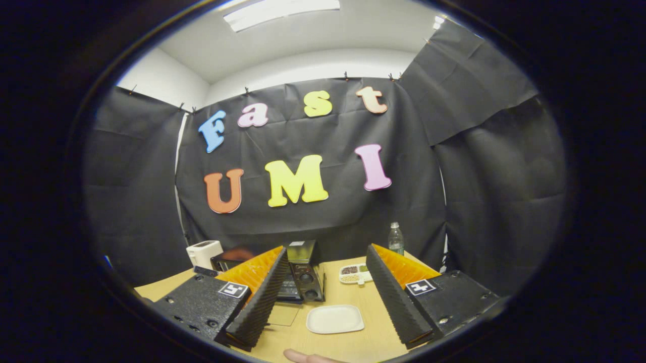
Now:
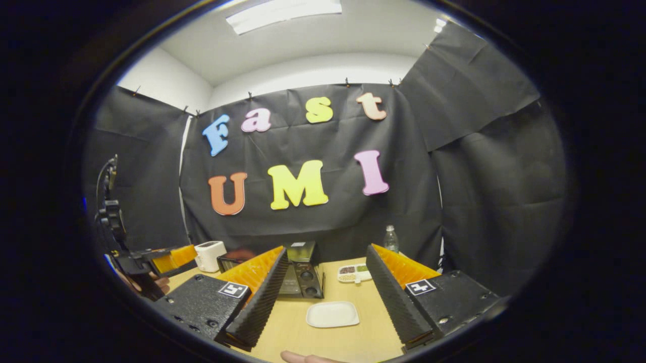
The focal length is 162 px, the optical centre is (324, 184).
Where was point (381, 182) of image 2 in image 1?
[384, 177]
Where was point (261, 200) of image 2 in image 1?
[258, 197]
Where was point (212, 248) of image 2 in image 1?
[207, 248]
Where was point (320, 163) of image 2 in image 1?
[319, 158]
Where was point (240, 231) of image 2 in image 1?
[237, 230]
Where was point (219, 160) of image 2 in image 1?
[215, 157]
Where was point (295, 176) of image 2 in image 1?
[294, 172]
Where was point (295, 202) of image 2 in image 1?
[294, 199]
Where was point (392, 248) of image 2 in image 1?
[397, 247]
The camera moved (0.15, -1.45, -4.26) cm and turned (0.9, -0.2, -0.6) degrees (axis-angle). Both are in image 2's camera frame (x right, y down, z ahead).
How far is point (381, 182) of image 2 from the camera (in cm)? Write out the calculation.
In image 1: (384, 177)
Lens distortion: small
Without the rotation = (384, 177) rotated by (-0.9, 0.2, 0.6) degrees = (385, 180)
Parallax in x = 385 − 381 = 4 px, too small to triangulate
Depth ≈ 94.4 cm
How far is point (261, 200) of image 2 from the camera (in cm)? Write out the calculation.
In image 1: (258, 197)
Lens distortion: small
Without the rotation = (258, 197) rotated by (-0.9, 0.2, 0.6) degrees = (258, 199)
Parallax in x = 258 − 261 = -3 px, too small to triangulate
Depth ≈ 94.3 cm
